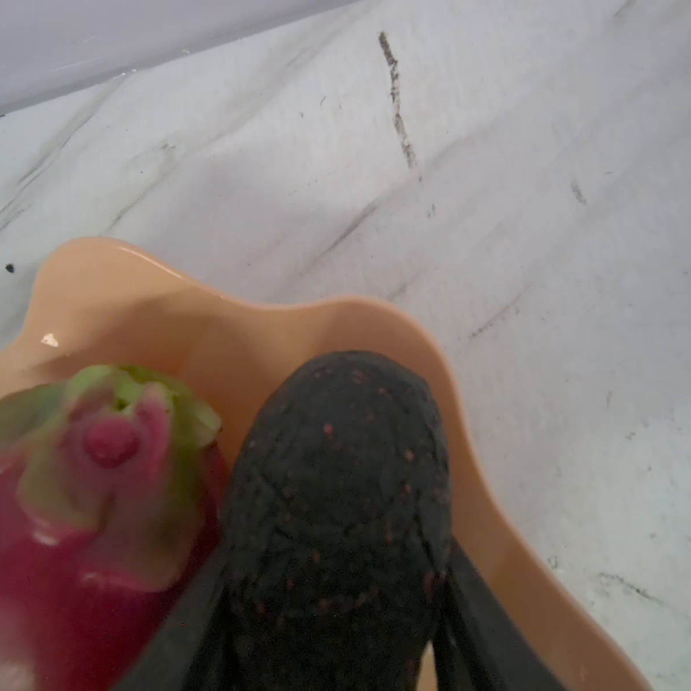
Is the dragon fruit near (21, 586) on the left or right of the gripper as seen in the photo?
left
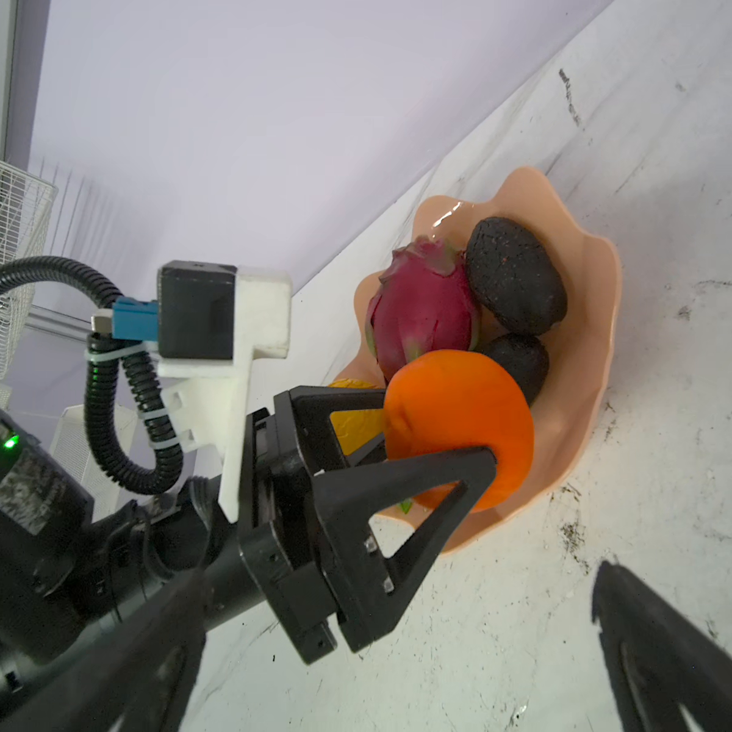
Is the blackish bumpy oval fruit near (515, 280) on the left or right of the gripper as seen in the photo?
right
